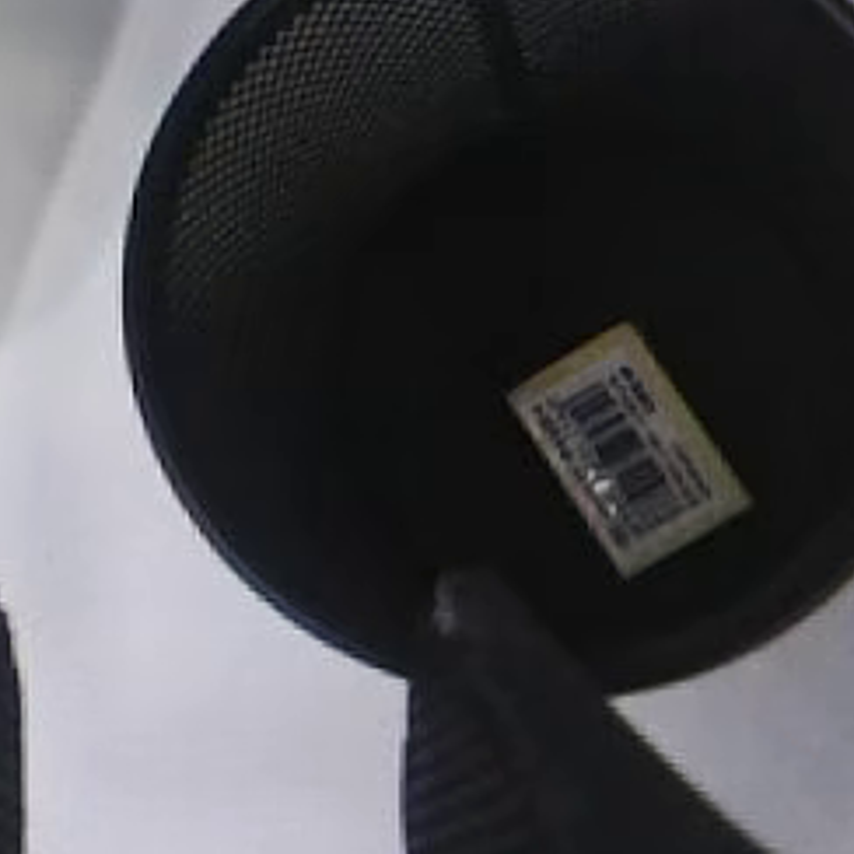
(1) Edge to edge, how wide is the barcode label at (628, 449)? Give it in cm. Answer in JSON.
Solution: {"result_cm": 2.2}
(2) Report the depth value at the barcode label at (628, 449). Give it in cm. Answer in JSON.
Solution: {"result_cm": 25.6}
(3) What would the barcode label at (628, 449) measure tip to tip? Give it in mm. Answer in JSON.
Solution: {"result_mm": 33}
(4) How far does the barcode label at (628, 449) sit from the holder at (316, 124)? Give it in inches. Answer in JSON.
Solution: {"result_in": 3.1}
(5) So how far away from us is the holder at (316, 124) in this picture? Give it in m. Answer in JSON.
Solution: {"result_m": 0.213}
